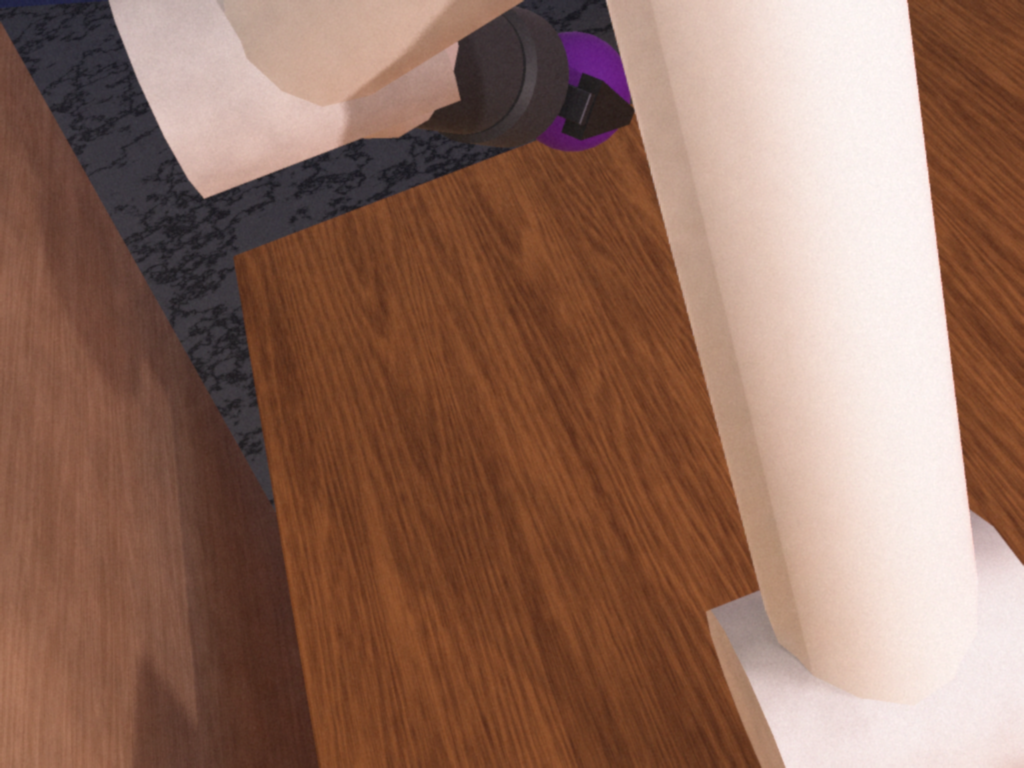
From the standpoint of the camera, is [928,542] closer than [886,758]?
Yes

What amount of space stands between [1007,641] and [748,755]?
0.873 feet

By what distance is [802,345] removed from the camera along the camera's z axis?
0.405 meters

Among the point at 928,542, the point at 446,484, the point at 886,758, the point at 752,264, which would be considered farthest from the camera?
the point at 446,484

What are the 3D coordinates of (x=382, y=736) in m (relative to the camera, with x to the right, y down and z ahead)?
(-0.076, 0.206, 0.818)

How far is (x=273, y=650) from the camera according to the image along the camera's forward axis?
1.208m

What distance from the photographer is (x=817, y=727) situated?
0.502 m

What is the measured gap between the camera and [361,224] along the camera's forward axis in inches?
48.88

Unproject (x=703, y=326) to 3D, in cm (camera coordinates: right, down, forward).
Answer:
(5.8, -1.8, 42.6)

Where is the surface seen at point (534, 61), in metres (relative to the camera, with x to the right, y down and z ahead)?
(0.011, -0.156, 0.676)

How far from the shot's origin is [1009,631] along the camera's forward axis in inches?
19.90

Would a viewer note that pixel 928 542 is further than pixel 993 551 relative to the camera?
No

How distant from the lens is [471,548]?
91.1 centimetres

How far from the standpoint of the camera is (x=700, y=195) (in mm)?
384

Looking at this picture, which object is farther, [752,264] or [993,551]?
[993,551]

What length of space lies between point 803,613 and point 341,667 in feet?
1.453

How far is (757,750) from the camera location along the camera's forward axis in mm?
583

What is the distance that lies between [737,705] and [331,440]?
1.649 feet

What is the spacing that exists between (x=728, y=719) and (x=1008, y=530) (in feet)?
0.654

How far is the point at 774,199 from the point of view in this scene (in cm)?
37.4

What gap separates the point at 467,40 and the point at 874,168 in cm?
29.2

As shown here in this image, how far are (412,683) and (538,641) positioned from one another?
8.0cm

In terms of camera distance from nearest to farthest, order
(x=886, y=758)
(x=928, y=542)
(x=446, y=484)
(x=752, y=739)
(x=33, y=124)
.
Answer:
(x=928, y=542)
(x=886, y=758)
(x=752, y=739)
(x=446, y=484)
(x=33, y=124)
